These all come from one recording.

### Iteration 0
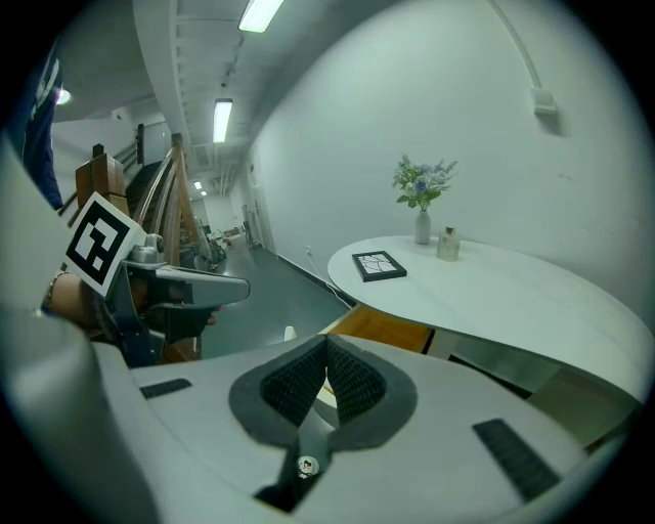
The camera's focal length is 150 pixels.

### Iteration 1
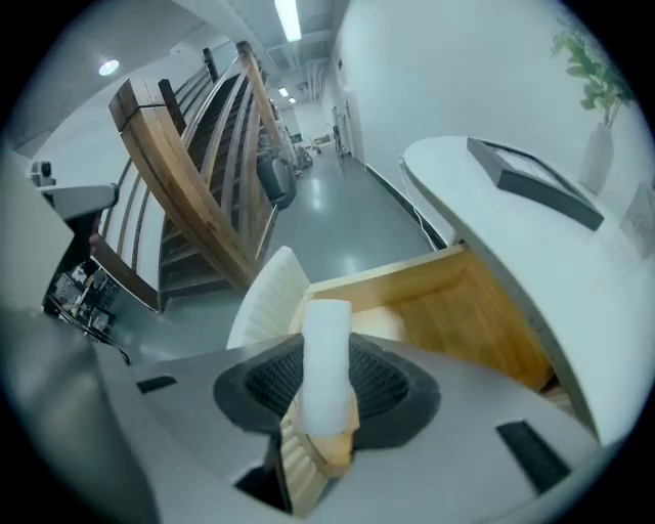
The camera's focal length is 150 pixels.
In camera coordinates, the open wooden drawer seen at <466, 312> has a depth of 212 mm.
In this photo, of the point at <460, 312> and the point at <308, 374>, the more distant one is the point at <460, 312>.
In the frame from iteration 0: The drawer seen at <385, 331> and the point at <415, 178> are 506 mm apart.
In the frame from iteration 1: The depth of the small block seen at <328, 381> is 90 mm.
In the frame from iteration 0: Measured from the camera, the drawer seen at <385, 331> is 469 mm away.
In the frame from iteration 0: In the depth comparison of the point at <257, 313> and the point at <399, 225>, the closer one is the point at <399, 225>.
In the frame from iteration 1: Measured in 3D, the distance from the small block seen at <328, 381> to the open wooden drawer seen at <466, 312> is 274 mm.
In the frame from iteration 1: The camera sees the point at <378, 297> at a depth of 240 mm.
